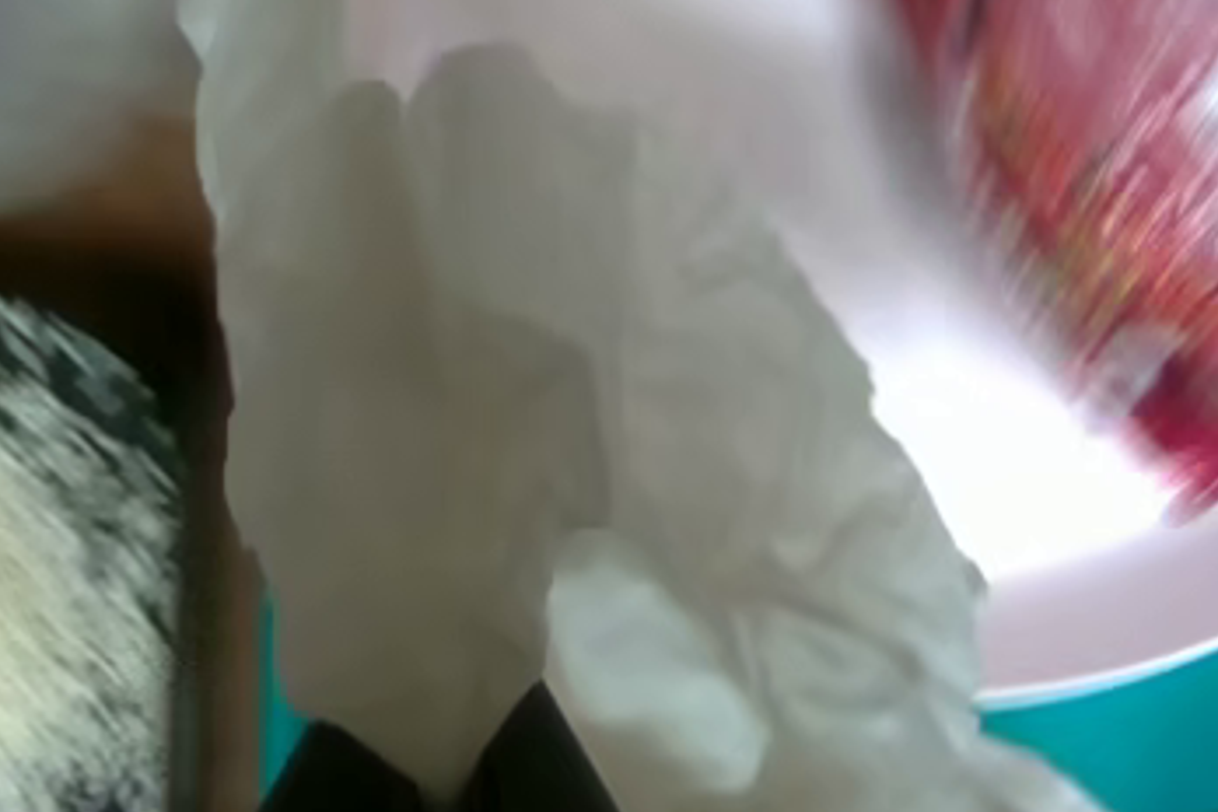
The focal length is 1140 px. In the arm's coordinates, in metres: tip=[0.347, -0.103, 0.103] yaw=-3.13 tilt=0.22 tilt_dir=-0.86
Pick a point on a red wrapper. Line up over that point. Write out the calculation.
Red wrapper: pixel (1146, 19)
Where the gripper would land: (527, 290)
Offset right in the picture ≈ 0.089 m
Offset up in the picture ≈ 0.048 m
Picture right, in the arm's axes = (cos(yaw), sin(yaw)) = (cos(-3.13), sin(-3.13)) = (-1.000, -0.012)
Picture up, in the arm's axes = (-sin(yaw), cos(yaw)) = (0.012, -1.000)
Move = offset right × picture right + offset up × picture up = 0.089 × (-1.000, -0.012) + 0.048 × (0.012, -1.000) = (-0.088, -0.049) m
Target = tip + move = (0.347, -0.103) + (-0.088, -0.049) = (0.259, -0.152) m
Distance to move = √((-0.088)² + (-0.049)²) = 0.101 m
Lined up before moving (within 0.02 m)? 0.101 ≥ 0.02, so no
